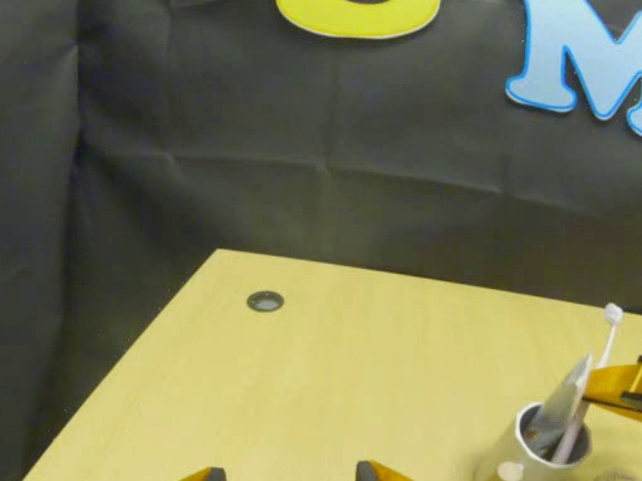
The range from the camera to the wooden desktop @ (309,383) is 498 mm.
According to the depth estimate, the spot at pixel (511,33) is 519 mm from the camera.
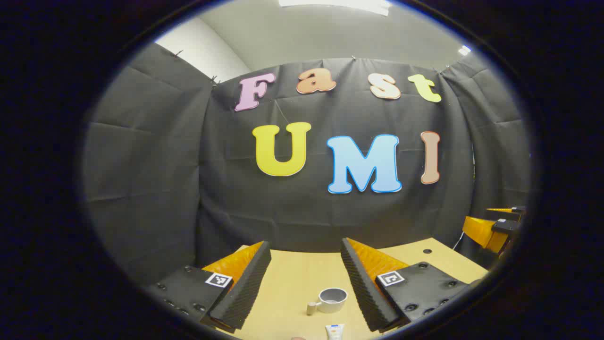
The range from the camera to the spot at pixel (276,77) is 833 mm.
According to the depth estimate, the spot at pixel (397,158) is 659 mm from the camera.
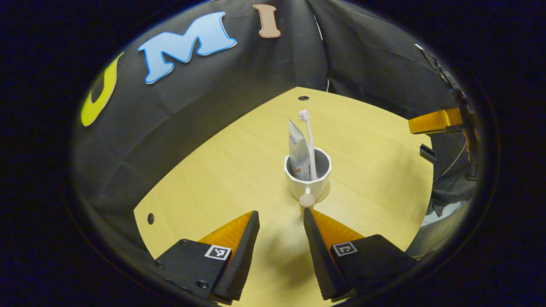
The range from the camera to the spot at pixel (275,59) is 384 mm.
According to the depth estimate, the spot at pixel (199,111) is 360 mm from the camera.
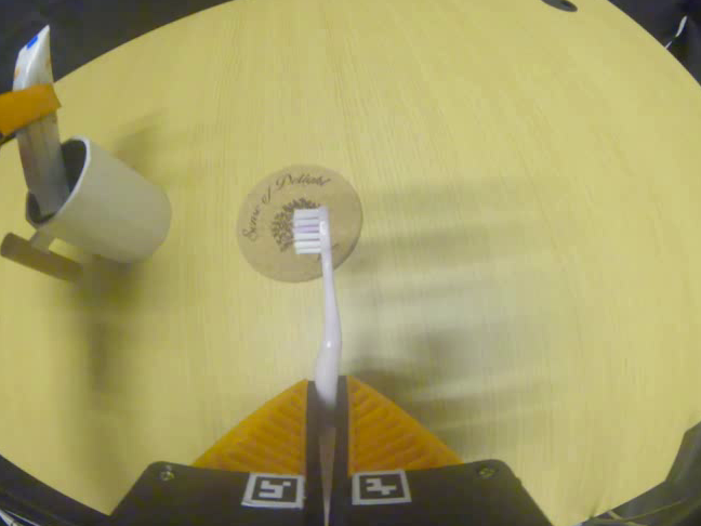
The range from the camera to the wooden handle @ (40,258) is 209 mm.
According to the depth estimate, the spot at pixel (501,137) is 244 mm from the camera.
